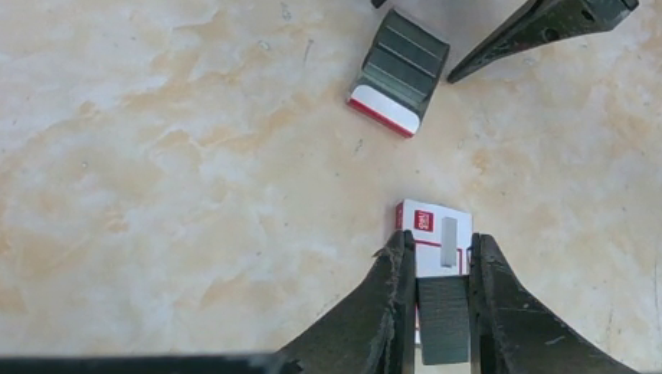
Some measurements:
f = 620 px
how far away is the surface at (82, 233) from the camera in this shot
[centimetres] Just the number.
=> 26.2
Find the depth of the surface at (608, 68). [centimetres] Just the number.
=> 40.5
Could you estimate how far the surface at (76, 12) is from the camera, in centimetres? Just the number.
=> 29.6
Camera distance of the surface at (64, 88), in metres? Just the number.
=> 0.281
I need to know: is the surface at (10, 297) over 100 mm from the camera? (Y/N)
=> Y
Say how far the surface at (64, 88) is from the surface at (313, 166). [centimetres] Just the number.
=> 10.9
